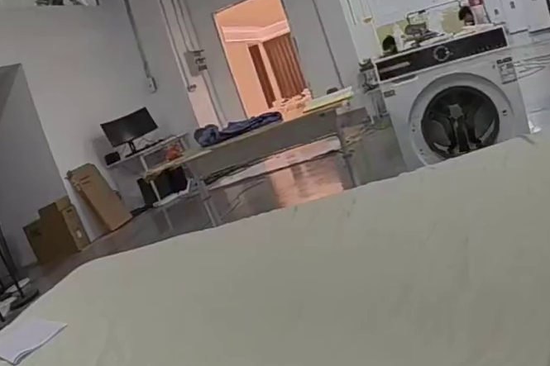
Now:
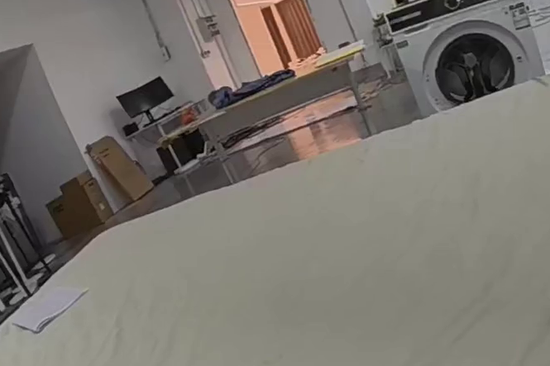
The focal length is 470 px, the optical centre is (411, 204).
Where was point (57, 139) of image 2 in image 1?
[39, 162]
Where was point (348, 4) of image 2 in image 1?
[336, 48]
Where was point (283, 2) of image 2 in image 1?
[271, 40]
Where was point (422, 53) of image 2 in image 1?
[408, 103]
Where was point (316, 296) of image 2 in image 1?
[305, 351]
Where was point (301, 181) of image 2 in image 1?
[288, 227]
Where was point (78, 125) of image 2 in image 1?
[60, 150]
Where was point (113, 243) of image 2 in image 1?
[94, 275]
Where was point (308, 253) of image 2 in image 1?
[296, 306]
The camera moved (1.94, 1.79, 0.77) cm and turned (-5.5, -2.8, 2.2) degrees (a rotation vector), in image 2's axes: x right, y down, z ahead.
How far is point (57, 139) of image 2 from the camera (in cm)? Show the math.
Same point in image 1: (39, 162)
Lens distortion: too large to triangulate
Depth ≈ 455.5 cm
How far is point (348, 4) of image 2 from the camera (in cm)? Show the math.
Same point in image 1: (336, 48)
Lens distortion: too large to triangulate
Depth ≈ 634.3 cm
